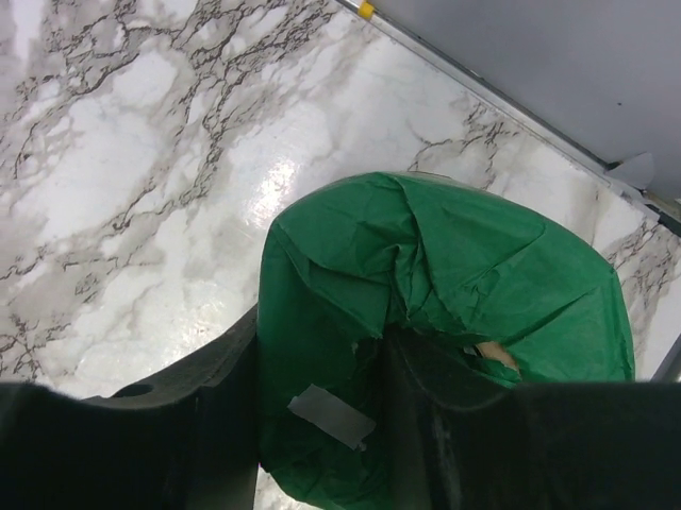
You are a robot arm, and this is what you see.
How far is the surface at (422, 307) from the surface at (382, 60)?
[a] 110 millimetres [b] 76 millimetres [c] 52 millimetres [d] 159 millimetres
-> [d] 159 millimetres
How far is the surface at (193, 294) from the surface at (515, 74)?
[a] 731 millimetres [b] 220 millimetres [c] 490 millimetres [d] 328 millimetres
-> [b] 220 millimetres
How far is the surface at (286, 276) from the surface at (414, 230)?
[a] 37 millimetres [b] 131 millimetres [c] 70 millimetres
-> [a] 37 millimetres
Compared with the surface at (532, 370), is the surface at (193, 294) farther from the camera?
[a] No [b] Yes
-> [b] Yes
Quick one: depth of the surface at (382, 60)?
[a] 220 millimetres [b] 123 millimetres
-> [a] 220 millimetres
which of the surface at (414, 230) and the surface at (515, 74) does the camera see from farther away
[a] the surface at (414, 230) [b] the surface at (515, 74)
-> [b] the surface at (515, 74)
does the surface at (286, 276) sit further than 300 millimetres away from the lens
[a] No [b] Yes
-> [a] No
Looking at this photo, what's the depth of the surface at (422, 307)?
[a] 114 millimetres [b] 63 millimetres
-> [a] 114 millimetres
